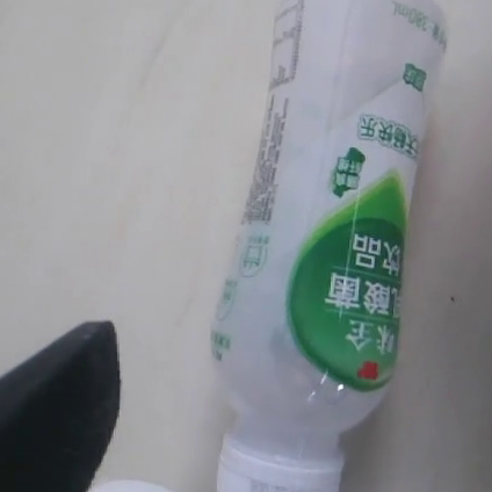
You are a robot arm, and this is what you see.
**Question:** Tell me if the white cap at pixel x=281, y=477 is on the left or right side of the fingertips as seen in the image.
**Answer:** left

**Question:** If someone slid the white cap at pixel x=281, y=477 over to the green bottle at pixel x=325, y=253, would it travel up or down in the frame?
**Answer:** up

